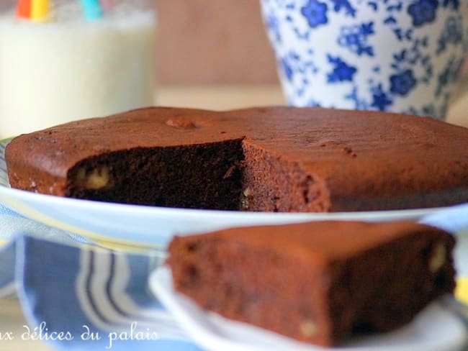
> Let me check the distance from the nut piece in cake at pixel (94, 178) to the slice of chocolate cake at pixel (316, 275). [mm] A rough figure will do.
roughly 183mm
> How long is the slice of chocolate cake at pixel (316, 275) in reality (mm)? A rough figure will do.
roughly 99mm
> Compute the depth of the nut piece in cake at pixel (94, 178) in camera coordinates. [mm] A rough figure will do.
roughly 553mm
